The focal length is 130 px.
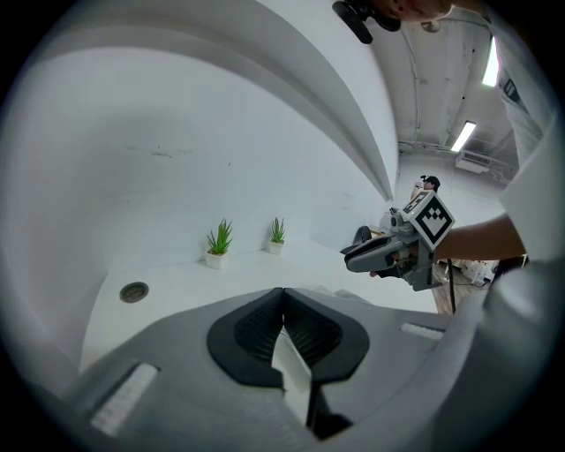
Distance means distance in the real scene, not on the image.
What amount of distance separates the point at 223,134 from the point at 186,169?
13.8cm

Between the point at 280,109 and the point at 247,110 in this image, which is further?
the point at 280,109

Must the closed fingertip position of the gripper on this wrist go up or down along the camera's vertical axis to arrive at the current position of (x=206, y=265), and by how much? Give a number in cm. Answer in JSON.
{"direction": "down", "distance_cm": 6.5}

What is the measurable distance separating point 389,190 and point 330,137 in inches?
101.14

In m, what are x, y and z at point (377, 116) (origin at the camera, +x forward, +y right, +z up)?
(0.745, 0.751, 0.853)

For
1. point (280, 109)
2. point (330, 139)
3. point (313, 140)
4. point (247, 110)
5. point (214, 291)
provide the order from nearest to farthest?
point (214, 291), point (247, 110), point (280, 109), point (313, 140), point (330, 139)

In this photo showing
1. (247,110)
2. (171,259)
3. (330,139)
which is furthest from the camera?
(330,139)

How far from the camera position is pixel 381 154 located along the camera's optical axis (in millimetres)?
980

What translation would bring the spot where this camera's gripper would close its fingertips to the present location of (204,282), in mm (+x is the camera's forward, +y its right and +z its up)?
(167, -193, -86)

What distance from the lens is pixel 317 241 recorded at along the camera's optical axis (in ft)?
2.64

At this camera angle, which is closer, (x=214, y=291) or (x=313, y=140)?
(x=214, y=291)

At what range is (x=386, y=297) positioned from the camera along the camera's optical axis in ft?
0.97

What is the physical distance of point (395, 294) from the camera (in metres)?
0.31

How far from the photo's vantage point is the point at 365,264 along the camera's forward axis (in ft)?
0.65

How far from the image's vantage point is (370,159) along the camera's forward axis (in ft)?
3.73

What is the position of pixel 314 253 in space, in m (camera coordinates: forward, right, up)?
(0.548, 0.137, -0.127)

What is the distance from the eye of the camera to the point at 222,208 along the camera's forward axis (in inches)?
14.46

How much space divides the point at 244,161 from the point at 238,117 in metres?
0.13

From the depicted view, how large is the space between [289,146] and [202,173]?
1.094ft

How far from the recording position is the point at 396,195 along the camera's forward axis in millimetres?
3533

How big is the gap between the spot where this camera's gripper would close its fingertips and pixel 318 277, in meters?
0.31

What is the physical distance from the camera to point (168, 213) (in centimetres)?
27.0

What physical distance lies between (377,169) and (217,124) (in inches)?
68.68

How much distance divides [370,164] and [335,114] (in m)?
0.96

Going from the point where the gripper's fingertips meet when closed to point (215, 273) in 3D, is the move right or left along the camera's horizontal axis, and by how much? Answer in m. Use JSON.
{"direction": "left", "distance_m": 0.183}

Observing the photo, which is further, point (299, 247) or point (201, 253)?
point (299, 247)

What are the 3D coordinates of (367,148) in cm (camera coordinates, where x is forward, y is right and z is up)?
(92.4, 71.9, 63.4)
